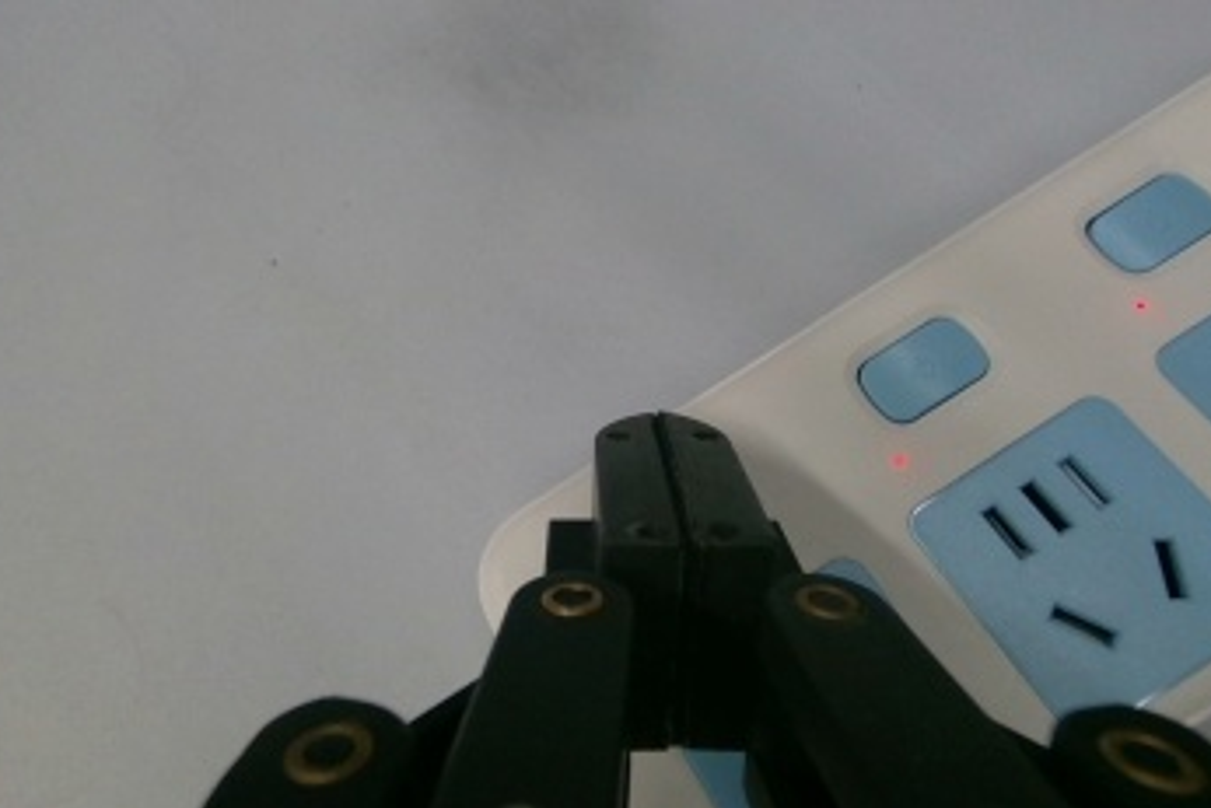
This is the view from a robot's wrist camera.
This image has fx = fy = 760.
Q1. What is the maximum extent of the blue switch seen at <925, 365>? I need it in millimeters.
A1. Roughly 17 millimeters

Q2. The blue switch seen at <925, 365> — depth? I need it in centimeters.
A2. Roughly 11.1 centimeters

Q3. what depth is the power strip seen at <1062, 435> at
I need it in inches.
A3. Roughly 4.1 inches

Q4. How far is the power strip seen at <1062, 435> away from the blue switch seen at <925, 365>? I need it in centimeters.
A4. Roughly 2.0 centimeters

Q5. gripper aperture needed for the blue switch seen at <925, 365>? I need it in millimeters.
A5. Roughly 11 millimeters

